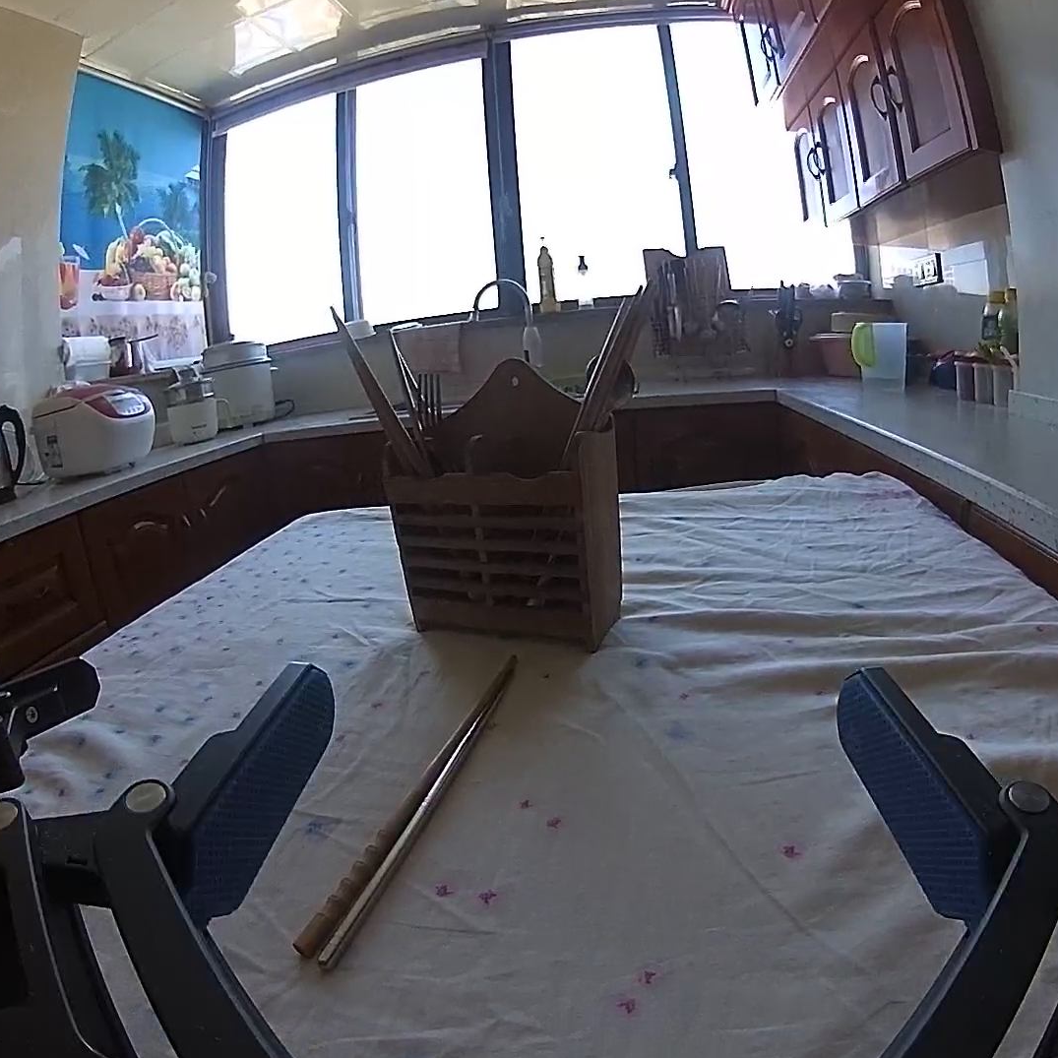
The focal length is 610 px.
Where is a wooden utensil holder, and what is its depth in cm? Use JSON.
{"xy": [495, 552], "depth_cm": 39.3}
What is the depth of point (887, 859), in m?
0.18
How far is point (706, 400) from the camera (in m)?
1.46
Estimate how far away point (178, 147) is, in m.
1.85
